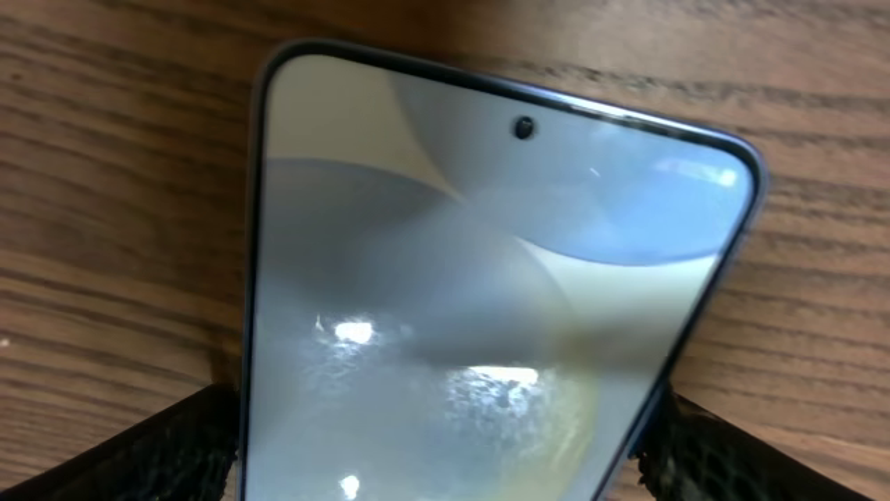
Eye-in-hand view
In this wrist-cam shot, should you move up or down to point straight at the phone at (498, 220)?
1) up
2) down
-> 1
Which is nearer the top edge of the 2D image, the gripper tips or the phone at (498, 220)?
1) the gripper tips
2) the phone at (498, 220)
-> 2
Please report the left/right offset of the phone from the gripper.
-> Right: 0.9 centimetres
